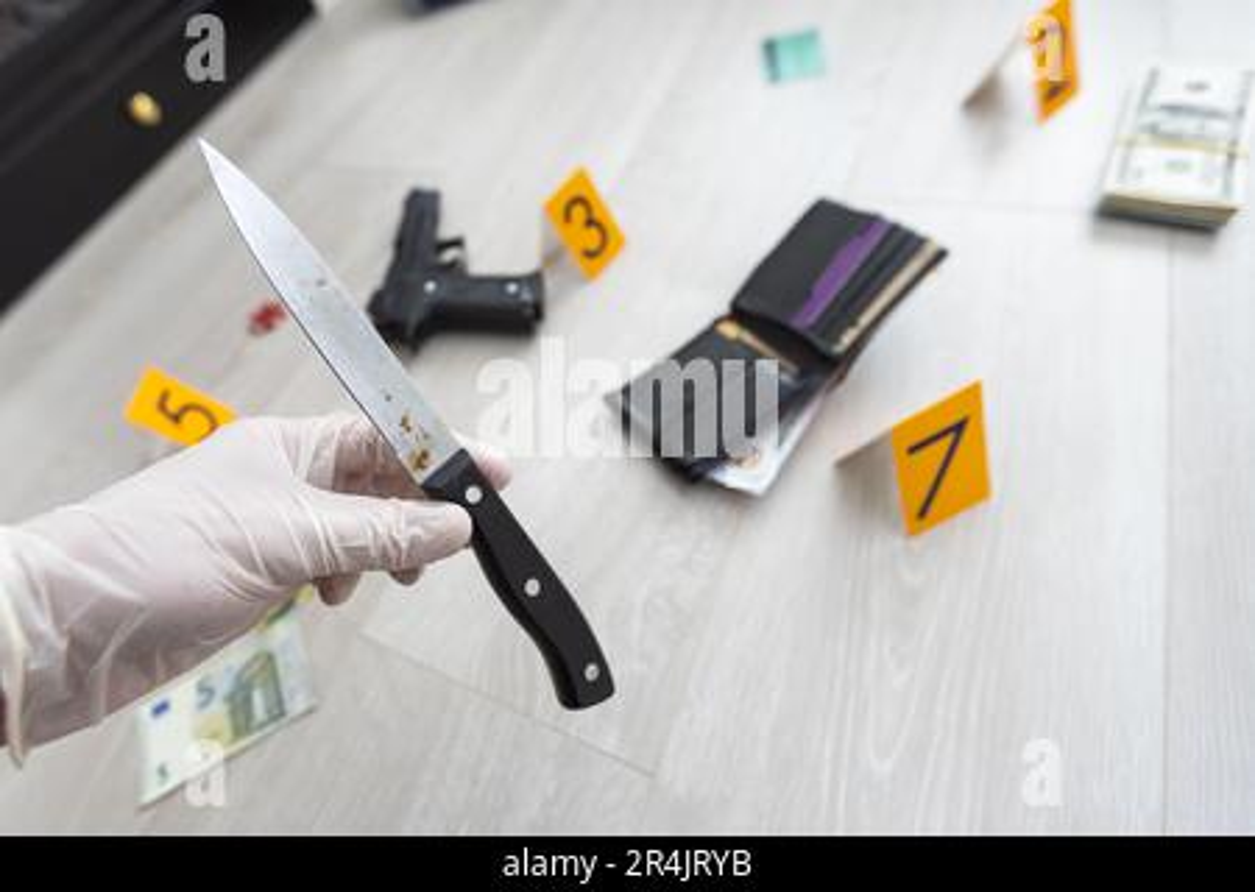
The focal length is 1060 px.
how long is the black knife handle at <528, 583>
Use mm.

114

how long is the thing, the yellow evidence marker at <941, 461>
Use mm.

72

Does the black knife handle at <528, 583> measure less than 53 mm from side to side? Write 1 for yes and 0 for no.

1

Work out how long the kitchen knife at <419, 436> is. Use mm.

263

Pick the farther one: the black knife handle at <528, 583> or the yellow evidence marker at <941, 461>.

yellow evidence marker

